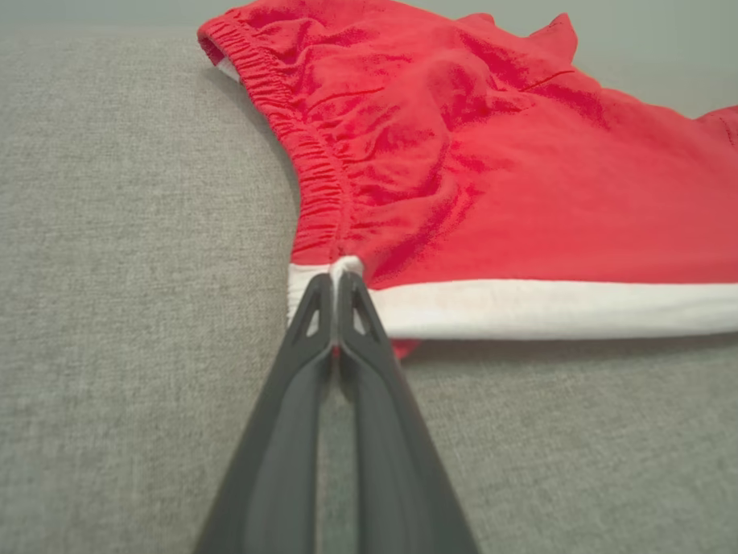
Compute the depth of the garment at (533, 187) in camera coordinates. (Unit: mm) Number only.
177
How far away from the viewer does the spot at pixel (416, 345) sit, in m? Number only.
0.125
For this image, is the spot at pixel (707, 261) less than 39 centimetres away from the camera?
yes
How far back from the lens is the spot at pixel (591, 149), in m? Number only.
0.208
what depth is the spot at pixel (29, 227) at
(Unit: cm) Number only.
12.1
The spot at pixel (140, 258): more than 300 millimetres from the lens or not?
no
